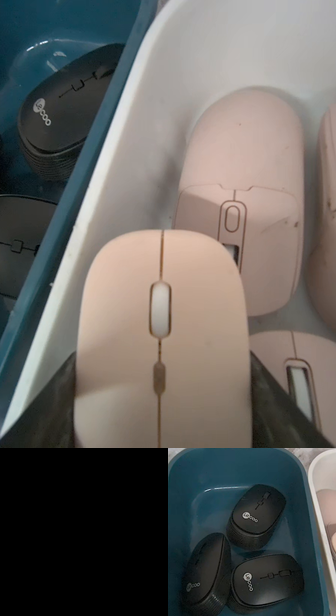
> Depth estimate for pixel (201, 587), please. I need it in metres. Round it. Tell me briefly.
Estimated at 0.24m.
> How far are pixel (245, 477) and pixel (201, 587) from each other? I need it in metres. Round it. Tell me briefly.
About 0.16m.
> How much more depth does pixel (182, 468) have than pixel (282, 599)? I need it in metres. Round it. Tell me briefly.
Looks like 0.05m.
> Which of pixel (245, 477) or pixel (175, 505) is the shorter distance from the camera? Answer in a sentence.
The nearer one is pixel (175, 505).
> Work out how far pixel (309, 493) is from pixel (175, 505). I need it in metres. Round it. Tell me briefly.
Somewhere around 0.16m.
